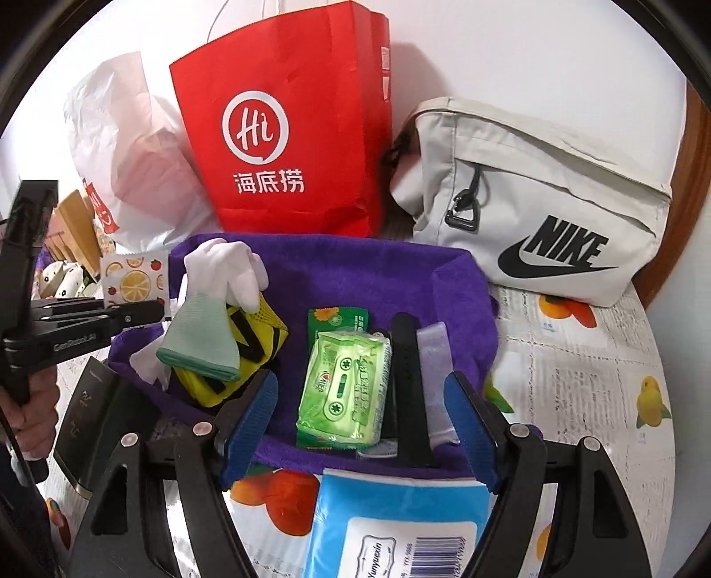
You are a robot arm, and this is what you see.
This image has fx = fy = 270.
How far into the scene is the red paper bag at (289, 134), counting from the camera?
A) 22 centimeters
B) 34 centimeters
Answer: A)
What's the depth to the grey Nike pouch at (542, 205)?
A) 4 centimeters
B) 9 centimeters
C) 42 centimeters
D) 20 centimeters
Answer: D)
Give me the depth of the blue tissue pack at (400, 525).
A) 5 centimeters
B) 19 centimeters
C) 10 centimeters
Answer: C)
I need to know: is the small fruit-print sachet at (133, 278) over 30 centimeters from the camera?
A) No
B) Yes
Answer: A)
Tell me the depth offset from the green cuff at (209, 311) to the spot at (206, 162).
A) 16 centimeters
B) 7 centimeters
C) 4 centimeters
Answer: B)
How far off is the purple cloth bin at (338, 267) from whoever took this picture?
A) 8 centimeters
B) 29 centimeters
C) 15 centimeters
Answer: B)
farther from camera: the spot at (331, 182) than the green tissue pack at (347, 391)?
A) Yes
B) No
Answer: A)
